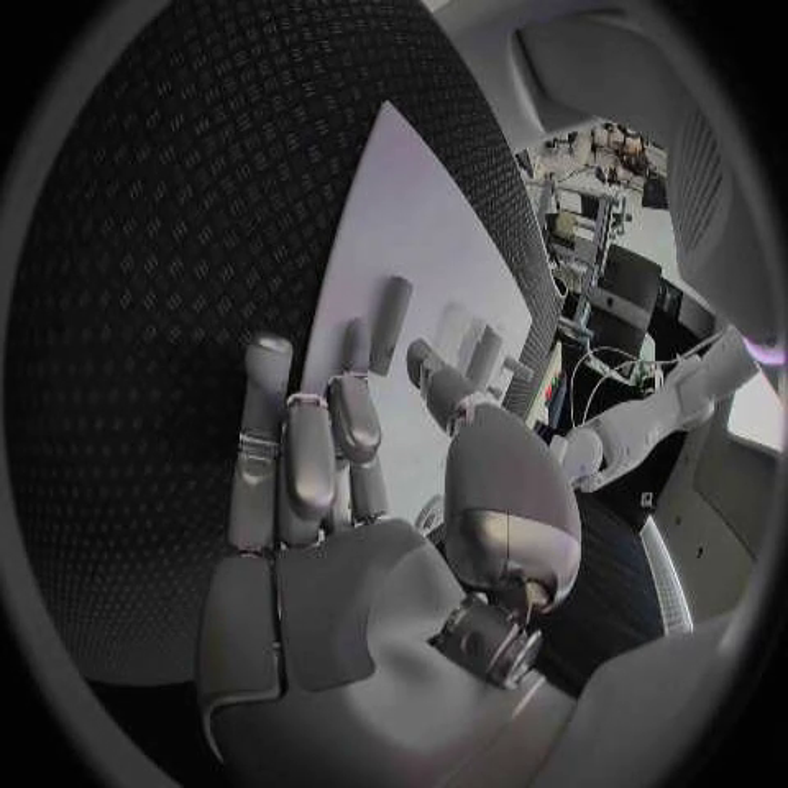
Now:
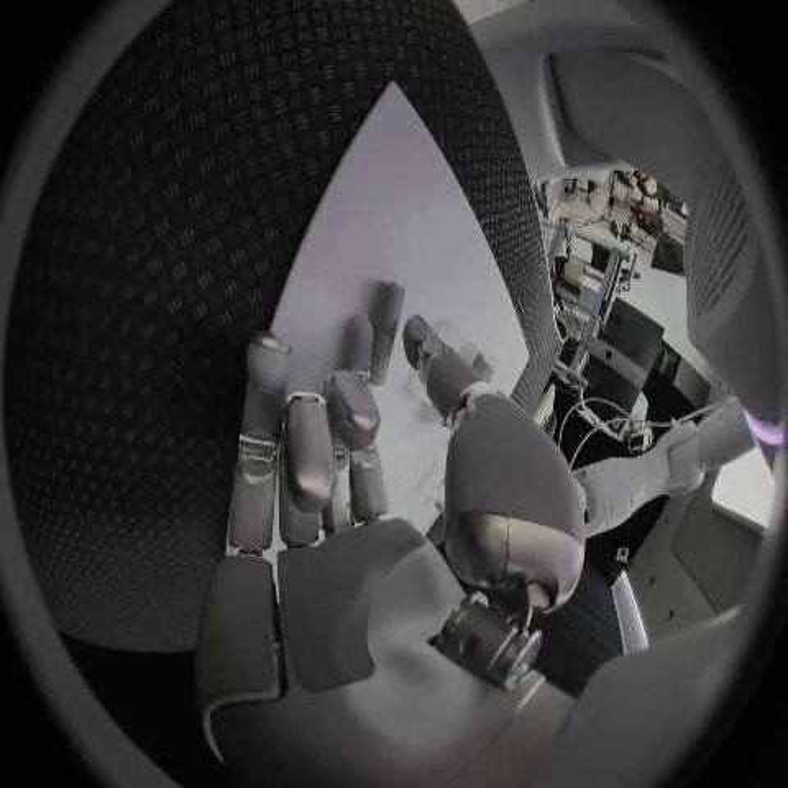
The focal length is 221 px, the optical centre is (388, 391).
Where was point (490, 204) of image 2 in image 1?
[480, 188]
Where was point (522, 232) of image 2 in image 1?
[512, 205]
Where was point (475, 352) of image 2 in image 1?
[482, 327]
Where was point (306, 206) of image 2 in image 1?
[328, 228]
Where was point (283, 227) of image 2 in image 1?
[311, 250]
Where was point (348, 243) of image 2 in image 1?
[368, 254]
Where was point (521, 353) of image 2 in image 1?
[525, 317]
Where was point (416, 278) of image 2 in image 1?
[426, 271]
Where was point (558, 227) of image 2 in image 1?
[545, 184]
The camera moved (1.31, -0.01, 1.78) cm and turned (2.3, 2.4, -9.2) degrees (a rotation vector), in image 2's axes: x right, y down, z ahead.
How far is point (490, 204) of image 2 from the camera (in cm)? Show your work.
In image 1: (480, 188)
Lens distortion: too large to triangulate
Depth by eye ≈ 14.6 cm
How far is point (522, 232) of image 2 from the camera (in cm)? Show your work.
In image 1: (512, 205)
Lens distortion: too large to triangulate
Depth by eye ≈ 19.0 cm
